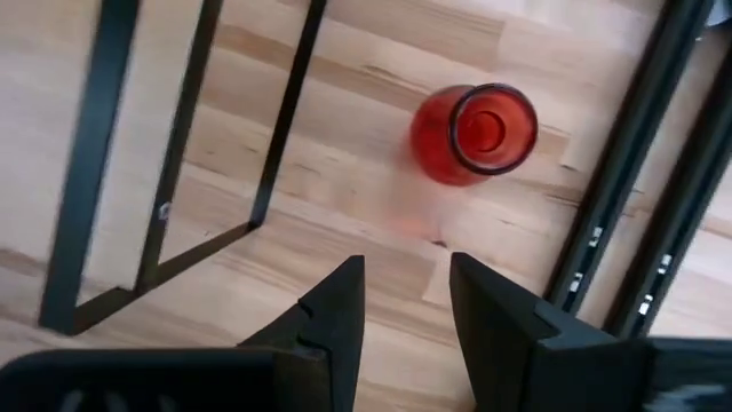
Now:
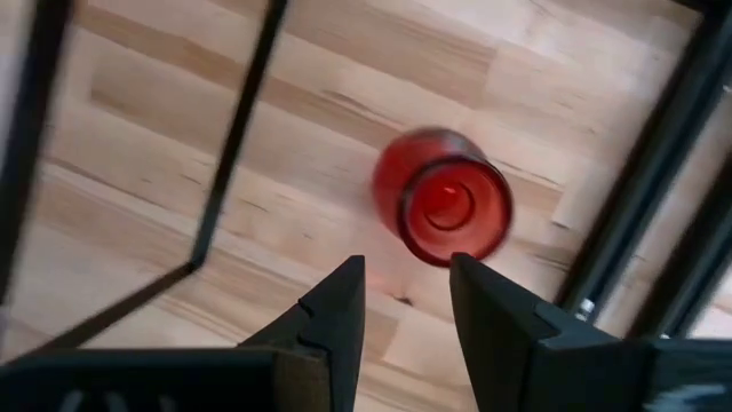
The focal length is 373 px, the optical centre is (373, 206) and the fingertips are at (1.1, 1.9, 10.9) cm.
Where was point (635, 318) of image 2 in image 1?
[638, 244]
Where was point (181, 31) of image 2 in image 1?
[237, 22]
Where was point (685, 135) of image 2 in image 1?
[667, 82]
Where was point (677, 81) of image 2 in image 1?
[657, 37]
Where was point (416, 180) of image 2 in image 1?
[456, 114]
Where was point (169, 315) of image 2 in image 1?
[232, 271]
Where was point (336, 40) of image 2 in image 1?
[370, 22]
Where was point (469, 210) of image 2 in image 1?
[503, 130]
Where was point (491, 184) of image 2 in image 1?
[519, 107]
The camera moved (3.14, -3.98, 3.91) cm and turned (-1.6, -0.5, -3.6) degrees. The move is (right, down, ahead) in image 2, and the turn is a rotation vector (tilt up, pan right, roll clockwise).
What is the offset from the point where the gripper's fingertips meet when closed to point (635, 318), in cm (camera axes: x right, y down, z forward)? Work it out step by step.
Match in image 1: (638, 244)
Lens distortion: small
Corrected for the turn = (638, 244) rotated by (1.6, 0.5, 3.6) degrees = (639, 250)
Shift in y = 250 - 318 = -68 px
Pixels from centre = 250 - 206 = 44 px
Depth = (focal length × move down - pixels from centre × move ahead) / shift = (373 × (-3.98) - 44 × 3.91) / (-68) = (-1484.54 - 172.04) / (-68) = -1656.58 / (-68) = 24.4 cm
Right of the camera ≈ 17.4 cm
Down from the camera ≈ 7.4 cm
Offset = (right, down, depth) - fingertips = (17.4, 7.4, 24.4) - (1.1, 1.9, 10.9) = (16.3, 5.5, 13.5) cm
Between the fingers? no
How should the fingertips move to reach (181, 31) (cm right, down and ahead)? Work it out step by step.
Match in image 1: (237, 22)
Lens distortion: small
Corrected for the turn = (237, 22) rotated by (1.6, 0.5, 3.6) degrees = (251, 1)
Shift in x = 251 - 181 = 70 px
Pixels from centre = 251 - 373 = -122 px
Depth = (focal length × move right - pixels from centre × move ahead) / shift = (373 × 3.14 - (-122) × 3.91) / 70 = (1171.22 - (-477.02)) / 70 = 1648.24 / 70 = 23.5 cm
Right of the camera ≈ -12.3 cm
Down from the camera ≈ -11.3 cm
Offset = (right, down, depth) - fingertips = (-12.3, -11.3, 23.5) - (1.1, 1.9, 10.9) = (-13.4, -13.2, 12.6) cm
Between the fingers? no
